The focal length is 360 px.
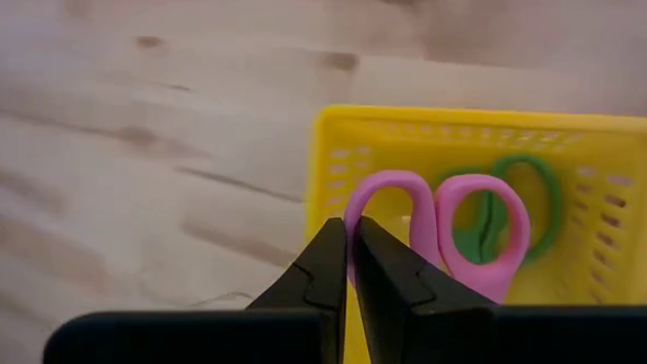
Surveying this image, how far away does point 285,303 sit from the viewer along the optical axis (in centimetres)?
6.1

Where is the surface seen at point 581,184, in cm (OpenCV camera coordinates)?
(10.9, 0.1, 15.0)

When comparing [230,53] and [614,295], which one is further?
[230,53]

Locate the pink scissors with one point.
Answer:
(438,229)

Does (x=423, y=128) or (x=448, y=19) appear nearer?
(x=423, y=128)

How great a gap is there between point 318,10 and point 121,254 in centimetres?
25.5

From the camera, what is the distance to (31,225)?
35.6 cm

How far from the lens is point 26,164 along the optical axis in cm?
34.5

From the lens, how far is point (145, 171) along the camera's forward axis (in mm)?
278

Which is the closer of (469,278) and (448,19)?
(469,278)

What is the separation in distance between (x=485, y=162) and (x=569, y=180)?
0.035 meters

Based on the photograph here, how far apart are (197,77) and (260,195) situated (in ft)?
0.307

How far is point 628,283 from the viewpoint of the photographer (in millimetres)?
119

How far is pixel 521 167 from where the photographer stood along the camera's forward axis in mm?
166

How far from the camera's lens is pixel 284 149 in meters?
0.225

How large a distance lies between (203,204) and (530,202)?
0.674ft

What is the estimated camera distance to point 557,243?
163mm

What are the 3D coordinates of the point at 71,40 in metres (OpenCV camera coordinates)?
(-0.211, -0.118, 0.293)
